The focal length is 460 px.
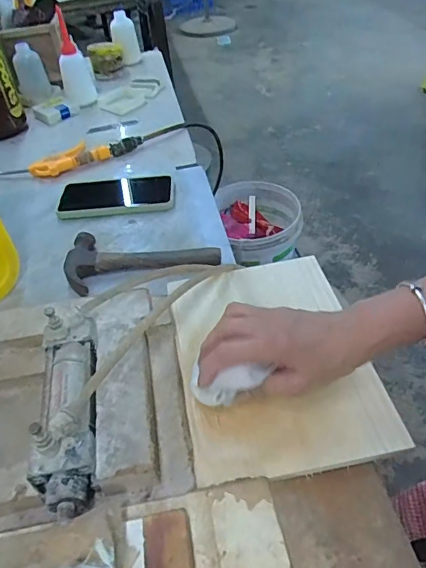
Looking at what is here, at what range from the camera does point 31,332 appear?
43.4 centimetres

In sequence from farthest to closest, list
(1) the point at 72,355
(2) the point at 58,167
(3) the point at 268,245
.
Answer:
(3) the point at 268,245
(2) the point at 58,167
(1) the point at 72,355

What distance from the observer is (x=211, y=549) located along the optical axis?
313mm

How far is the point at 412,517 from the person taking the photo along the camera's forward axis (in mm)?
399

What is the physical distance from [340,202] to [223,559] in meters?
1.629

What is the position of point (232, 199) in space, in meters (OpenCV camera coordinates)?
(0.061, -0.263, 1.449)

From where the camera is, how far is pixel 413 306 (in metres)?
0.354

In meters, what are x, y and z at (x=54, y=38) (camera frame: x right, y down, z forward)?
(-0.338, -0.522, 0.981)

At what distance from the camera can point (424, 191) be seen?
177.1 cm

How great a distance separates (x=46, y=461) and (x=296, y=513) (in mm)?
187

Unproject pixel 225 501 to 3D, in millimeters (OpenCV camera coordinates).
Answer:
(9, 157, 334)

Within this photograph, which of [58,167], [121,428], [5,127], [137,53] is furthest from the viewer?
[137,53]

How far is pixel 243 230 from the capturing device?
4.332 feet

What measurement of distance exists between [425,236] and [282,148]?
773mm

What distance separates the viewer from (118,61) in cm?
104.0

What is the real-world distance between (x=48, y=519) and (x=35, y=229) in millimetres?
420

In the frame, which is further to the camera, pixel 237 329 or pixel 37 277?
pixel 37 277

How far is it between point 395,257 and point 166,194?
108.1 centimetres

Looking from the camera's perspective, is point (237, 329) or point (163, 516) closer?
point (163, 516)

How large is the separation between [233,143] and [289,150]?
0.834ft

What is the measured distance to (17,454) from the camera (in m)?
0.375

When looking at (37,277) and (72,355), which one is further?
(37,277)

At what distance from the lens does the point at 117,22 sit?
1041 mm
